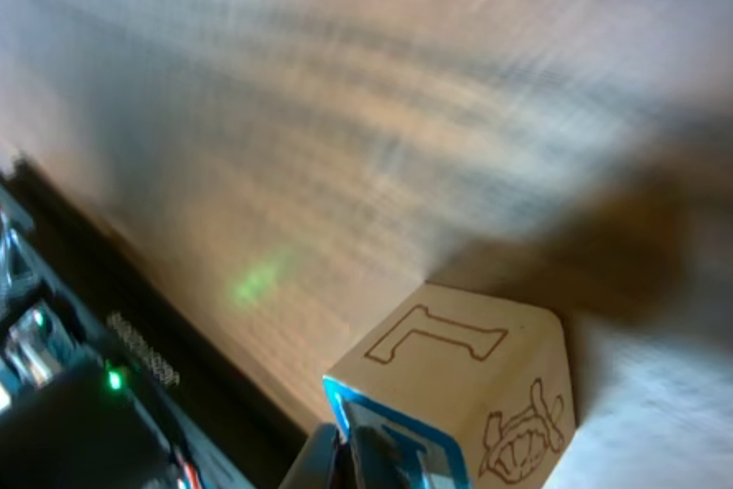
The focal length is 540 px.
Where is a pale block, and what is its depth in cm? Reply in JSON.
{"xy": [450, 377], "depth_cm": 8.5}
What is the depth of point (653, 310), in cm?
7.7
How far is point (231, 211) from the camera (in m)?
0.153
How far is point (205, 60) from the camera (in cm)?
12.3
